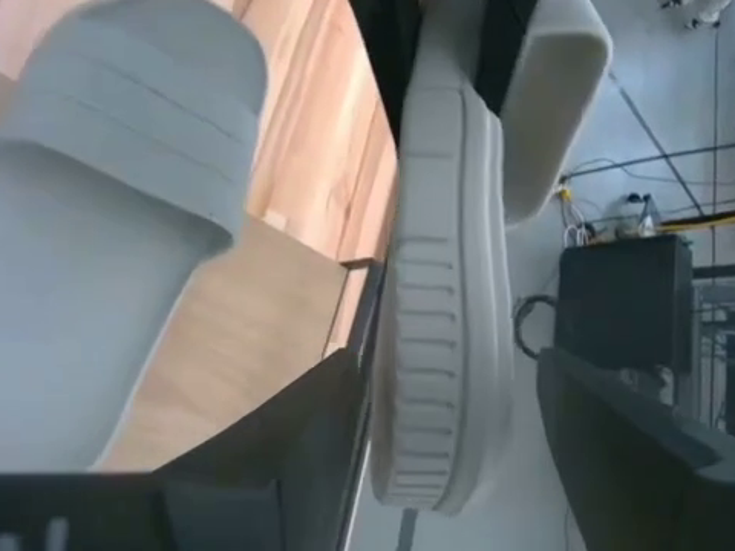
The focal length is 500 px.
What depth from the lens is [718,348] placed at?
97.45 inches

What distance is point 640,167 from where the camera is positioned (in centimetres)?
336.3

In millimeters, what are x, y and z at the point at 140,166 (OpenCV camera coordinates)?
(-91, -44, 206)

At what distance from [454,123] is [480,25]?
3.2 centimetres

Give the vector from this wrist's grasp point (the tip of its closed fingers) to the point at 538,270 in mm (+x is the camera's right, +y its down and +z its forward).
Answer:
(836, -46, 2308)

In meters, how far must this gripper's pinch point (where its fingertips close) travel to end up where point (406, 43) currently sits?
0.080

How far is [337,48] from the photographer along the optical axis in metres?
0.556

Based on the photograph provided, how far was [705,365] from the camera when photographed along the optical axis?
2476 millimetres

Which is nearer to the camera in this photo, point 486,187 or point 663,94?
point 486,187

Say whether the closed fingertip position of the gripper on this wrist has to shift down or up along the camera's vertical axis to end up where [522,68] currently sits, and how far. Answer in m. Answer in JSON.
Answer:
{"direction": "up", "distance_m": 0.071}

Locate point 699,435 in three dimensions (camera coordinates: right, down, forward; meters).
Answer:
(0.045, 0.022, 0.063)

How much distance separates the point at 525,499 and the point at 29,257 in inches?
97.73

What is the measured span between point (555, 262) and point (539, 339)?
0.436m

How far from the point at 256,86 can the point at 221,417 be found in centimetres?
18.3

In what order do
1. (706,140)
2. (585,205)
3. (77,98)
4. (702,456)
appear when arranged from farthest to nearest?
1. (706,140)
2. (585,205)
3. (77,98)
4. (702,456)

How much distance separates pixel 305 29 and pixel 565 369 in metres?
0.529

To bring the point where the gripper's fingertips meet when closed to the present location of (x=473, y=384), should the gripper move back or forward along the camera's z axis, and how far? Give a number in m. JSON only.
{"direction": "back", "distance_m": 0.019}

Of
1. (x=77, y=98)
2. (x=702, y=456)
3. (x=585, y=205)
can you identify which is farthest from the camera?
(x=585, y=205)

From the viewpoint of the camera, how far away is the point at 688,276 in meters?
2.158

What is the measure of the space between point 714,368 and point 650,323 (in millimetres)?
744

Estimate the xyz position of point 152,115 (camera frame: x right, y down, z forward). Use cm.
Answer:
(-8.9, -6.7, 21.4)

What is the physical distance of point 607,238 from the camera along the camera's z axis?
2704 mm

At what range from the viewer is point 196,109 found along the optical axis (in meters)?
0.229

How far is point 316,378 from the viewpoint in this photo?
0.285 ft

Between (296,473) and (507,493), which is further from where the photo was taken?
(507,493)

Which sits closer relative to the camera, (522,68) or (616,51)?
(522,68)

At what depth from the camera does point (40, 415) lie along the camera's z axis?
0.208 metres
